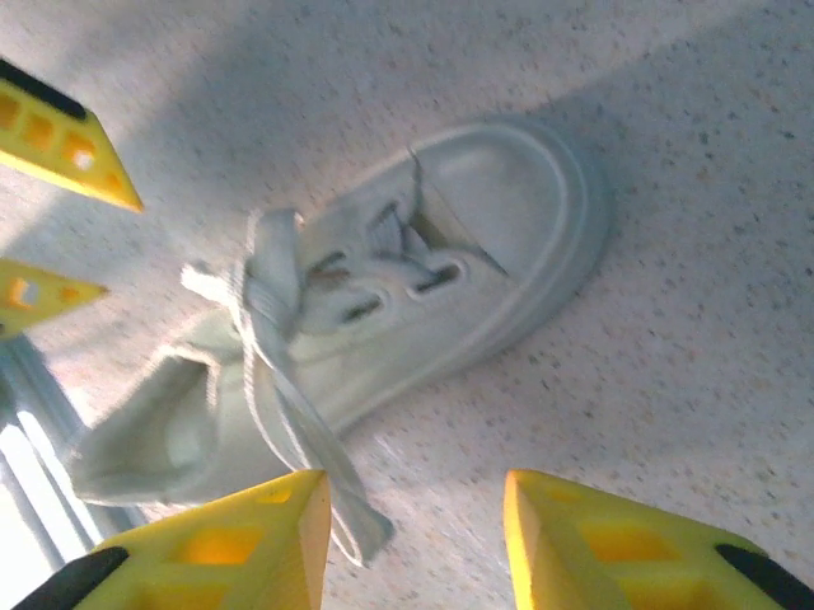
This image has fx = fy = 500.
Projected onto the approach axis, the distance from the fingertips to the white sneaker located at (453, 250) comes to 10.4 cm.
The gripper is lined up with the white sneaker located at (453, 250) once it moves 1.4 cm right and 1.1 cm up.
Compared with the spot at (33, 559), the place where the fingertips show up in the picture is higher.
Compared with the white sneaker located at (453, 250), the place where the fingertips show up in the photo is lower.
